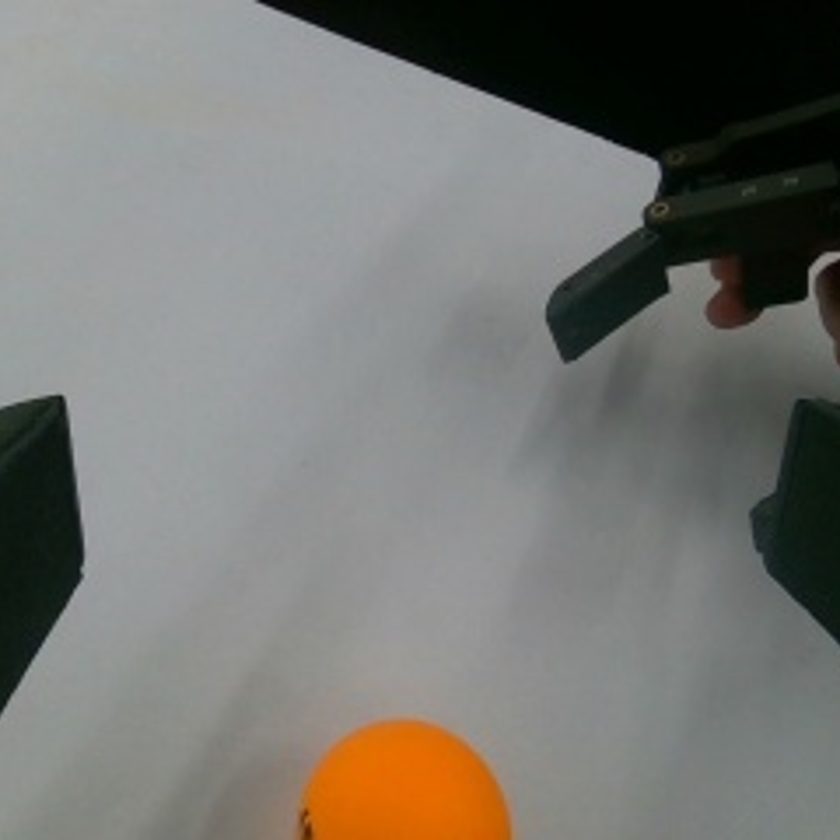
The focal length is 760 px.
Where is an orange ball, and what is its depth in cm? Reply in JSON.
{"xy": [404, 782], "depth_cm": 13.1}
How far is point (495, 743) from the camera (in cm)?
17.6
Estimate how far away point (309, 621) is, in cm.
18.8
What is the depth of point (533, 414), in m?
0.25
